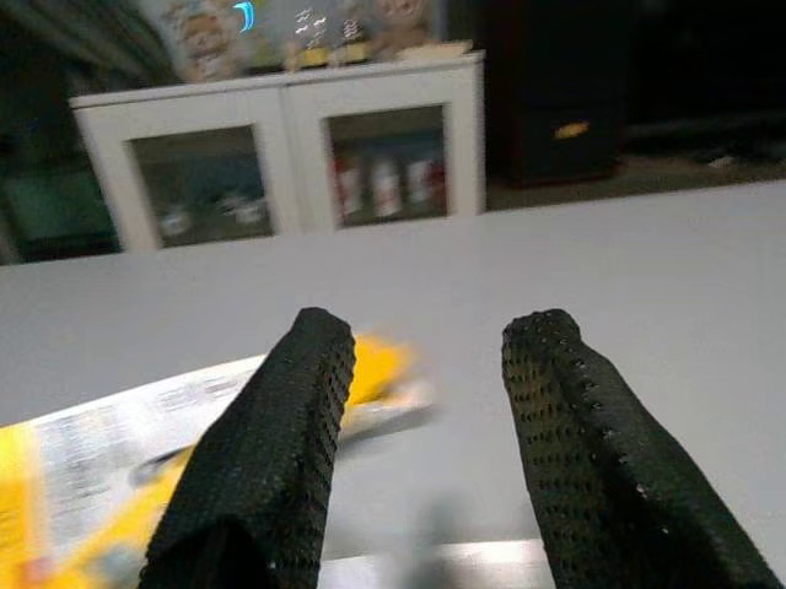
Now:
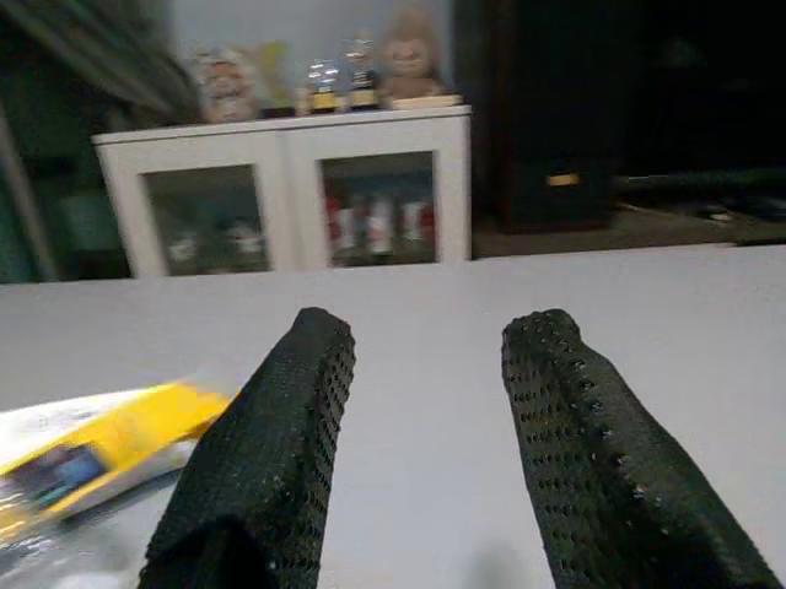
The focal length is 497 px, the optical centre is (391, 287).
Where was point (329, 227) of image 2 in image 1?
[336, 190]
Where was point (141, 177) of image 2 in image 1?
[127, 143]
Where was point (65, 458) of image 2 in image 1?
hidden
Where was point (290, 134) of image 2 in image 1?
[292, 89]
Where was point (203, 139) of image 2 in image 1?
[195, 98]
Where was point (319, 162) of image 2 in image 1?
[324, 119]
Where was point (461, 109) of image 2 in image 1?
[473, 58]
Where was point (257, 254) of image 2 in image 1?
[257, 224]
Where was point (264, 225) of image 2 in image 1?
[267, 189]
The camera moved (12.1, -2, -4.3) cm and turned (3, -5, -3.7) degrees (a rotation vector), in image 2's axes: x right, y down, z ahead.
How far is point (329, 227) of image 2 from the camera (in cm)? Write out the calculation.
In image 1: (336, 190)
Lens distortion: small
Corrected for the turn = (336, 190) rotated by (-3, 5, 3.7) degrees = (385, 215)
Shift in x = 385 − 329 = 56 px
Pixels from centre = 385 − 391 = -6 px
Depth = (focal length × move right − pixels from centre × move ahead) ÷ shift = (497 × 12.1 − (-6) × (-4.3)) ÷ 56 = (6013.7 − 25.8) ÷ 56 = 5987.9 ÷ 56 = 106.9 cm
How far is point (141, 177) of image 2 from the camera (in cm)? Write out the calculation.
In image 1: (127, 143)
Lens distortion: small
Corrected for the turn = (127, 143) rotated by (-3, 5, 3.7) degrees = (192, 162)
Shift in x = 192 − 141 = 51 px
Pixels from centre = 192 − 391 = -199 px
Depth = (focal length × move right − pixels from centre × move ahead) ÷ shift = (497 × 12.1 − (-199) × (-4.3)) ÷ 51 = (6013.7 − 855.7) ÷ 51 = 5158 ÷ 51 = 101.1 cm
